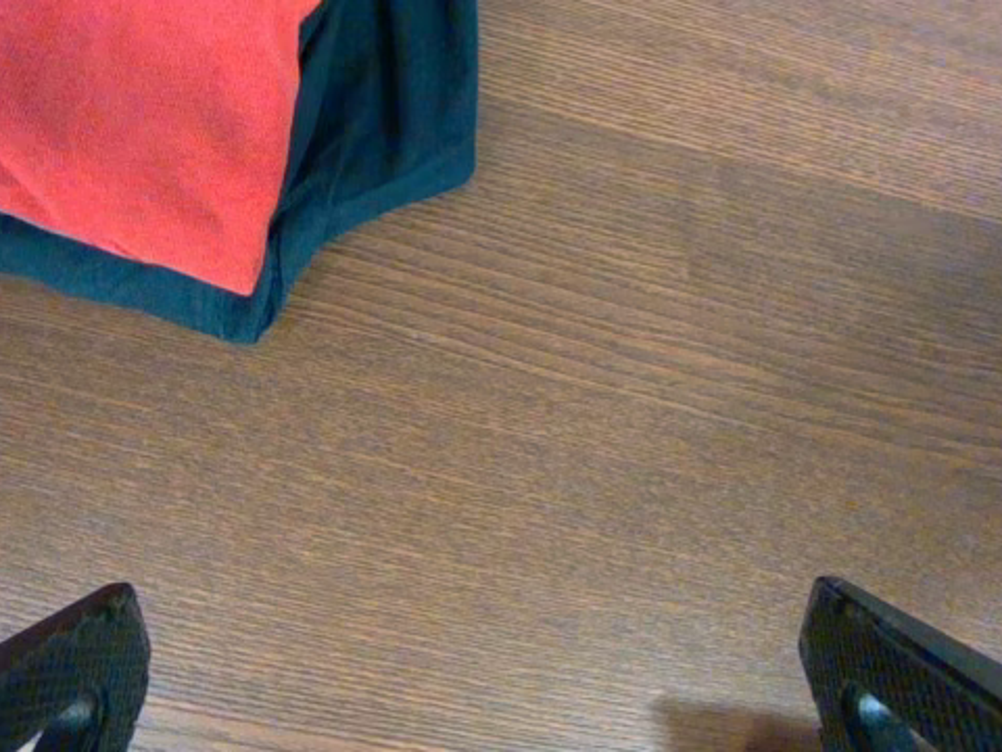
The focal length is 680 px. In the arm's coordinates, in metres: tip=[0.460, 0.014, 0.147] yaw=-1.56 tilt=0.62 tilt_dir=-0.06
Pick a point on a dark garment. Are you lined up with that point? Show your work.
Dark garment: at (387, 95)
Where the gripper would land if lowered straight down: (455, 535)
Error right in the picture: about -0.028 m
Error up in the picture: about 0.161 m
Picture right, in the arm's axes = (cos(yaw), sin(yaw)) = (cos(-1.56), sin(-1.56)) = (0.011, -1.000)
Picture up, in the arm's axes = (-sin(yaw), cos(yaw)) = (1.000, 0.011)
Move = error right * picture right + error up * picture up = -0.028 * (0.011, -1.000) + 0.161 * (1.000, 0.011) = (0.161, 0.030) m
Target = tip + move = (0.460, 0.014) + (0.161, 0.030) = (0.621, 0.044) m
Distance to move = sqrt(0.161^2 + 0.030^2) = 0.164 m
Lined up (within 0.02 m)? 0.164 >= 0.02, so no
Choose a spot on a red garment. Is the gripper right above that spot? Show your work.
Red garment: at (94, 111)
Where the gripper would land if lowered straight down: (455, 535)
Error right in the picture: about -0.089 m
Error up in the picture: about 0.105 m
Picture right, in the arm's axes = (cos(yaw), sin(yaw)) = (cos(-1.56), sin(-1.56)) = (0.011, -1.000)
Picture up, in the arm's axes = (-sin(yaw), cos(yaw)) = (1.000, 0.011)
Move = error right * picture right + error up * picture up = -0.089 * (0.011, -1.000) + 0.105 * (1.000, 0.011) = (0.104, 0.090) m
Target = tip + move = (0.460, 0.014) + (0.104, 0.090) = (0.564, 0.104) m
Distance to move = sqrt(0.104^2 + 0.090^2) = 0.138 m
Lined up (within 0.02 m)? 0.138 >= 0.02, so no
